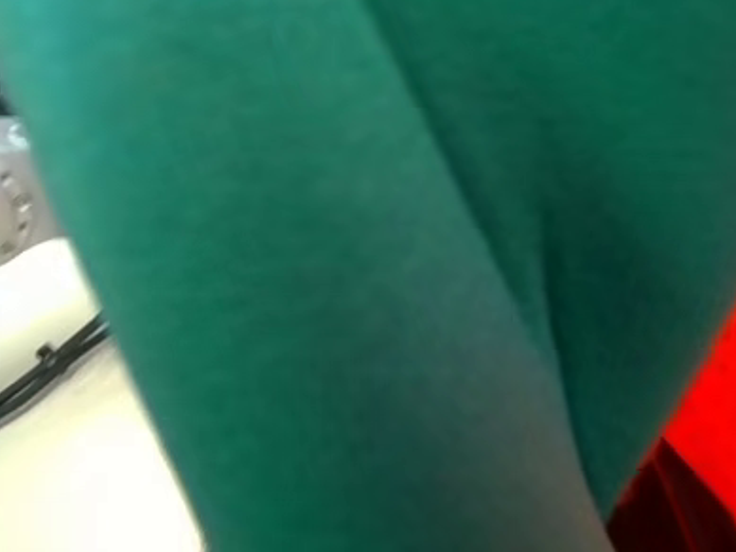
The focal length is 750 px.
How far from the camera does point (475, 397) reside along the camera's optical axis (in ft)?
0.17

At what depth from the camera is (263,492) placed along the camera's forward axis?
49 mm

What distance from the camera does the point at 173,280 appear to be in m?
0.05

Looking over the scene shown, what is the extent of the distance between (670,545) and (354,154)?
43 mm

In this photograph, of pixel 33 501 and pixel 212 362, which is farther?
pixel 33 501

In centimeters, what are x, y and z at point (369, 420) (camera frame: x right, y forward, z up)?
(0.0, 4.9, -1.0)

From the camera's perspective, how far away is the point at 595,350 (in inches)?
2.36

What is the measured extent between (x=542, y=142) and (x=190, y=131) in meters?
0.03

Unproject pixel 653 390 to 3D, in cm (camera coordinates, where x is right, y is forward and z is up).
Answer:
(2.4, 6.1, -0.9)

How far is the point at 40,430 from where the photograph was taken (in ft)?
1.09

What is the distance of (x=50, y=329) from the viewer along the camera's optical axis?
1.349 feet

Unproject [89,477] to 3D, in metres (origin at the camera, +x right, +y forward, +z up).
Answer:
(-0.115, 0.306, -0.084)

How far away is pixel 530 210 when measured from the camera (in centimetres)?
5.7

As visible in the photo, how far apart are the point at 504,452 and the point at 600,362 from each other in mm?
13

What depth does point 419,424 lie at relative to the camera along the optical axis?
1.96 inches

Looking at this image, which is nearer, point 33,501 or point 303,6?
point 303,6

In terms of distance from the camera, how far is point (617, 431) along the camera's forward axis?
0.202 feet

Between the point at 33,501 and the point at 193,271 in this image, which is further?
the point at 33,501
